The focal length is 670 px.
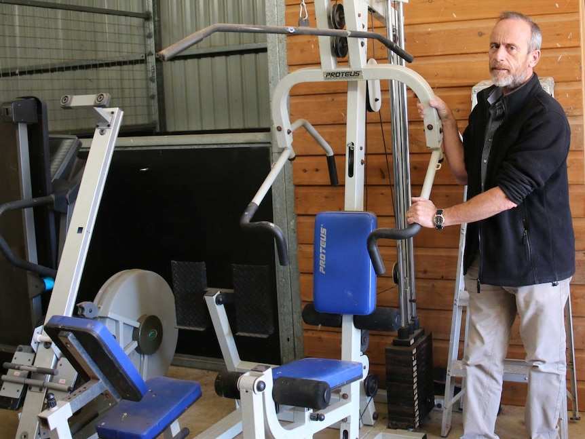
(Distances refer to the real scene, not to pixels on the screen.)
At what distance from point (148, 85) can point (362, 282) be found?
2.90m

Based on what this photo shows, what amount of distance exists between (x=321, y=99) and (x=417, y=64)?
531 millimetres

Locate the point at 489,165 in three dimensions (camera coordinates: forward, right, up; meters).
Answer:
(2.60, 0.76, 0.21)

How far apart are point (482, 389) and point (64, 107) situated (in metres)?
2.17

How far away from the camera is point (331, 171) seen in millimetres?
3123

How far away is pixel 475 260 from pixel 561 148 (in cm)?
57

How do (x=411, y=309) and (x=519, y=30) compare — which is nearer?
(x=519, y=30)

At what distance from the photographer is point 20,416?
2.88 meters

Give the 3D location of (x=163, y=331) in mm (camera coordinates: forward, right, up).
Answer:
(3369, -643, -559)

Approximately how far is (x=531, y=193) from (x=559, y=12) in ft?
3.38

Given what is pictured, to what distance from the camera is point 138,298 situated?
10.6 feet

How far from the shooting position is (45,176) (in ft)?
10.7

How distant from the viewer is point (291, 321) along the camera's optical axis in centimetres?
380

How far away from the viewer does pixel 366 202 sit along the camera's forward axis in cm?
348

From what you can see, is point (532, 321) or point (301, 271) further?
point (301, 271)

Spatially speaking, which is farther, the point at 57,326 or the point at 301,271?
the point at 301,271

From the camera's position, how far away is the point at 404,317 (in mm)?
3117

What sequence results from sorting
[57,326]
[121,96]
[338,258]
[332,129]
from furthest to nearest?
[121,96], [332,129], [338,258], [57,326]

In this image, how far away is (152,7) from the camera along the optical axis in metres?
4.95

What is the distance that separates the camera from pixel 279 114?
113 inches

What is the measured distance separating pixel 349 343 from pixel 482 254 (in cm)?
67

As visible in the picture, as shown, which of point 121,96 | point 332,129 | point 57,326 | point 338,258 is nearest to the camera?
point 57,326

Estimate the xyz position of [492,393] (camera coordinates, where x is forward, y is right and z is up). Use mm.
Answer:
(2711, 804, -701)
